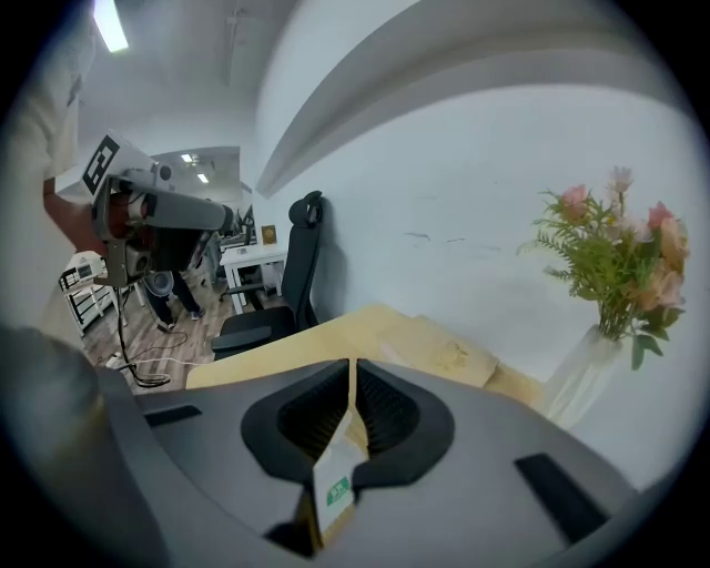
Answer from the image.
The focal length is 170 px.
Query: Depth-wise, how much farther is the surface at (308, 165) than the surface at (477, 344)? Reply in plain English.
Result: Just about 483 mm.
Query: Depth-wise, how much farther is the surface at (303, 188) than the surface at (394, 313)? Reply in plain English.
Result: Just about 409 mm.
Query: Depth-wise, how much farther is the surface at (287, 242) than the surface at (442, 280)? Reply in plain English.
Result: Just about 1047 mm.
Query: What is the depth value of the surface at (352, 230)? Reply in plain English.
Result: Roughly 646 mm from the viewpoint.
